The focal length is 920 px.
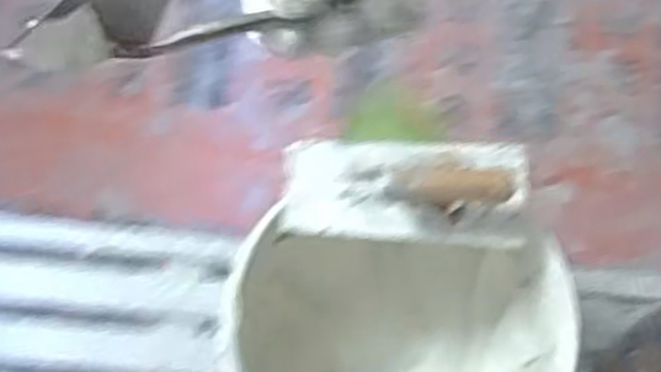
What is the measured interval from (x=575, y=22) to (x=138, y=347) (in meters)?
1.670

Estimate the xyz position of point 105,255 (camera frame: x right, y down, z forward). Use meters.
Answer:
(-0.287, 0.089, 1.171)

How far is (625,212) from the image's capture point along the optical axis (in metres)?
2.250

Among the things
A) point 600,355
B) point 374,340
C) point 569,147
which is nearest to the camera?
point 374,340

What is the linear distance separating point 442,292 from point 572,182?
1.366 meters

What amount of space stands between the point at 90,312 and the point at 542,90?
1.521m

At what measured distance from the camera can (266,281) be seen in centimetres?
97.6

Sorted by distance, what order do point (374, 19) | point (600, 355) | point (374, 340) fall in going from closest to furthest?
point (374, 19)
point (374, 340)
point (600, 355)

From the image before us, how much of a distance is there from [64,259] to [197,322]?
0.191 m

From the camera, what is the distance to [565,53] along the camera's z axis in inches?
93.52

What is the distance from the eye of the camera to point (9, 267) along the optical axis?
1.165 meters

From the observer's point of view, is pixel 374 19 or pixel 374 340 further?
pixel 374 340

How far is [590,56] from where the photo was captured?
2362 millimetres

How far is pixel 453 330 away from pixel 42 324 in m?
0.513

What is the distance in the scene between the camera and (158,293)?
1.158 metres

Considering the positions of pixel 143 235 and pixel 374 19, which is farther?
pixel 143 235

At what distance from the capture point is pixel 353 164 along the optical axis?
2.685 ft

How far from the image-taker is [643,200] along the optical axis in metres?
2.275

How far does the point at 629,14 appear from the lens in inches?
95.33

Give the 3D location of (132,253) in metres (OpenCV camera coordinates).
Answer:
(-0.253, 0.086, 1.173)

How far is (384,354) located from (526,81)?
1.503m

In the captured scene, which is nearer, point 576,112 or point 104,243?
point 104,243

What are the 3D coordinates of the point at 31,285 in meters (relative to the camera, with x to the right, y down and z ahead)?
(-0.377, 0.125, 1.157)
